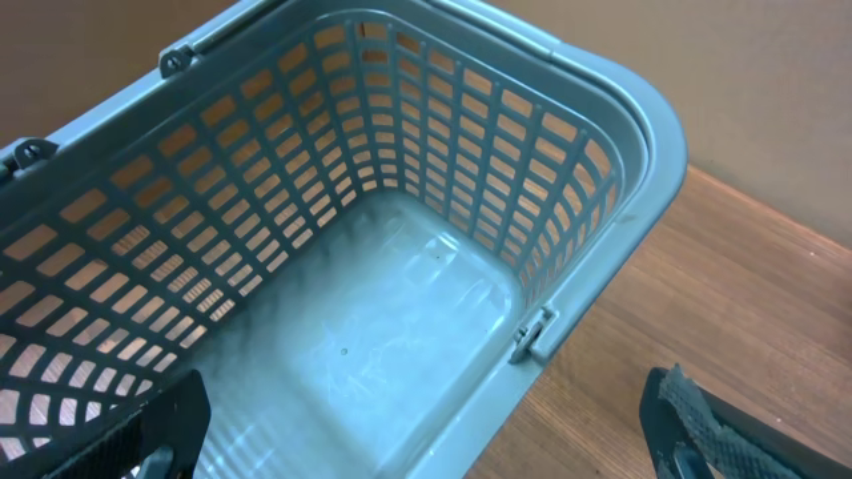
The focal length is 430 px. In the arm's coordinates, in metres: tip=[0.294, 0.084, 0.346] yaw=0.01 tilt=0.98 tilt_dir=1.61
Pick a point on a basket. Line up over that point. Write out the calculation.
Basket: pixel (333, 224)
Going straight down, the gripper lands at: (432, 434)
Error right in the picture: about -0.120 m
Error up in the picture: about 0.243 m
Picture right, in the arm's axes = (cos(yaw), sin(yaw)) = (cos(0.01), sin(0.01)) = (1.000, 0.010)
Picture up, in the arm's axes = (-sin(yaw), cos(yaw)) = (-0.010, 1.000)
Move = error right * picture right + error up * picture up = -0.120 * (1.000, 0.010) + 0.243 * (-0.010, 1.000) = (-0.122, 0.242) m
Goal = tip + move = (0.294, 0.084) + (-0.122, 0.242) = (0.172, 0.326) m
Distance to move = sqrt((-0.122)^2 + 0.242^2) = 0.271 m
Lined up to begin with (within 0.02 m)? 0.271 >= 0.02, so no
